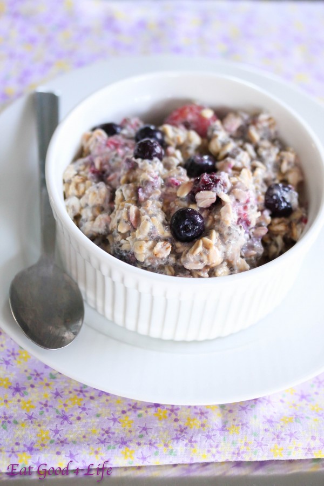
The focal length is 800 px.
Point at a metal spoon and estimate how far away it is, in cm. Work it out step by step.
Pixel: (44, 279)
Endpoints: (44, 91), (48, 348)
Size in pixels = sqrt((48 - 44)**2 + (348 - 91)**2) = 257 px
Real size ~ 10.9 cm
Distance = focal length * real size / size in pixels = 800 * 10.9 / 257 = 33.9 cm
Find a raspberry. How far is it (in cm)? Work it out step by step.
Pixel: (191, 119)
Endpoints: (169, 115), (215, 121)
Size in pixels = sqrt((215 - 169)**2 + (121 - 115)**2) = 46 px
Real size ~ 2.3 cm
Distance = focal length * real size / size in pixels = 800 * 2.3 / 46 = 40.0 cm
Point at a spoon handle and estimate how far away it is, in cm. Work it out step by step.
Pixel: (44, 140)
Endpoints: (44, 89), (48, 256)
Size in pixels = sqrt((48 - 44)**2 + (256 - 89)**2) = 167 px
Real size ~ 8.2 cm
Distance = focal length * real size / size in pixels = 800 * 8.2 / 167 = 39.3 cm
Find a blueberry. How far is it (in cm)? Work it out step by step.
Pixel: (187, 224)
Endpoints: (172, 233), (201, 216)
Size in pixels = sqrt((201 - 172)**2 + (233 - 216)**2) = 34 px
Real size ~ 1.4 cm
Distance = focal length * real size / size in pixels = 800 * 1.4 / 34 = 32.9 cm
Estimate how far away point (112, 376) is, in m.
0.319
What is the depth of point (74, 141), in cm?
36.9
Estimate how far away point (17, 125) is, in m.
0.406
